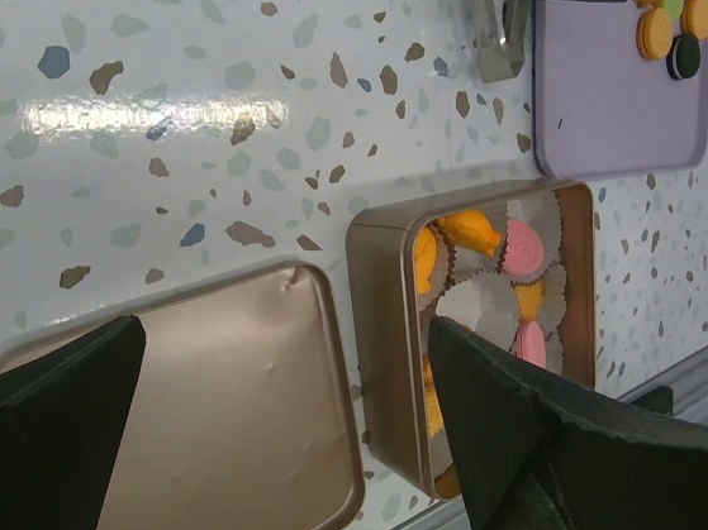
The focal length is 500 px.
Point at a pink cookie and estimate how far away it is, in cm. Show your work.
Location: (523, 259)
Edge pixels: (521, 276), (527, 224)
Span in the image = √((527 − 521)² + (276 − 224)²) = 52 px
True span ≈ 4.1 cm
Depth = focal length × true span ÷ span in the image = 500 × 4.1 ÷ 52 = 39.4 cm
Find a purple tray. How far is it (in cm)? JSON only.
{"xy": [613, 117], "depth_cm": 46.4}
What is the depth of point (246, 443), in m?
0.291
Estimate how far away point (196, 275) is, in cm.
26.7
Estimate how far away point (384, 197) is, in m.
0.330
